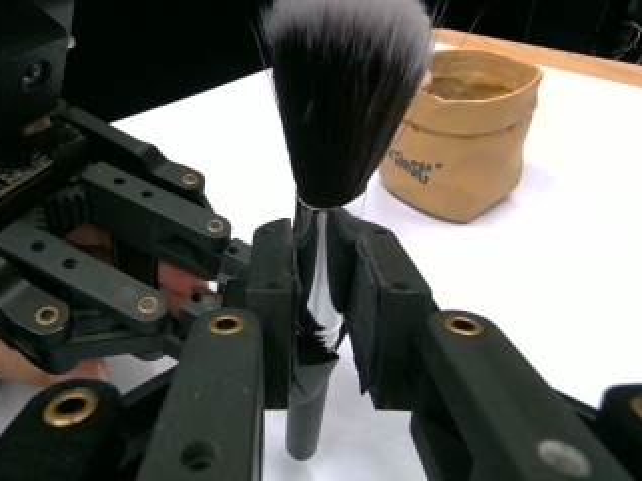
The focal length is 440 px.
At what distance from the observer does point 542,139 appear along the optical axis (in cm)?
33.0

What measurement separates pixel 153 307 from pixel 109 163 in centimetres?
6.7

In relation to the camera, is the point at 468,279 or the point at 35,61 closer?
the point at 35,61

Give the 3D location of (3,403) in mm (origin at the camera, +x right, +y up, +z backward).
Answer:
(-153, -79, -195)

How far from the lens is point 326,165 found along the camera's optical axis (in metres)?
0.071

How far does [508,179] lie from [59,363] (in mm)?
241

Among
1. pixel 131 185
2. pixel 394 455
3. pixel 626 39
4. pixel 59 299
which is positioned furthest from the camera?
pixel 626 39

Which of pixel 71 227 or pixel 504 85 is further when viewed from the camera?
pixel 504 85

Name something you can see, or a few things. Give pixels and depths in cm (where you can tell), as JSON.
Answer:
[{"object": "pot", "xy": [460, 129], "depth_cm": 22.6}, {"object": "makeup brush", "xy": [340, 91]}]

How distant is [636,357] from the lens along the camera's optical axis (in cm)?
19.2

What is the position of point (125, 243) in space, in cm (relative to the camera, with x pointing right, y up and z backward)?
(-6.8, -0.1, -14.5)

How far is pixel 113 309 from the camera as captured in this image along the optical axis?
0.324ft

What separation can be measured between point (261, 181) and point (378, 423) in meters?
0.199

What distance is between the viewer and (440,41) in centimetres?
55.1

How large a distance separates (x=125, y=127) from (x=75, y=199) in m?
0.333

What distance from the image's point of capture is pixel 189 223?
12.8 centimetres

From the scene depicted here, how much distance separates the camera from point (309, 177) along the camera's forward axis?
2.87 inches

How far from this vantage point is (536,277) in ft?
0.754
